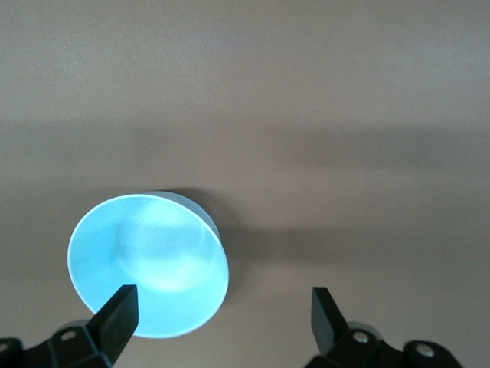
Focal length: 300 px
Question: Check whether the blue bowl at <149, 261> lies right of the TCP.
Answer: No

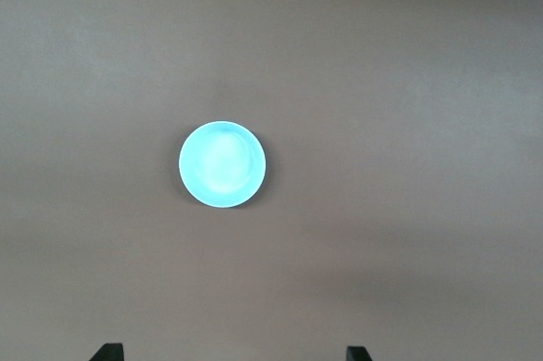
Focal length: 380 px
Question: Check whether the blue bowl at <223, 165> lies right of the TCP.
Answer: No

